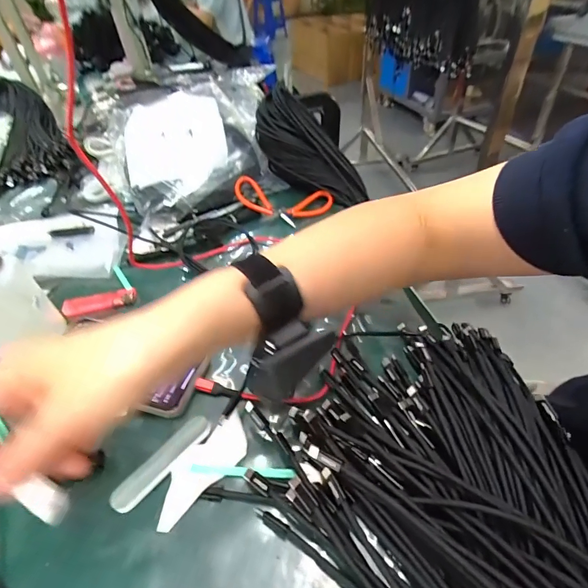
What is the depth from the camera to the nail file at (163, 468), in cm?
29.3
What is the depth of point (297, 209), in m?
0.53
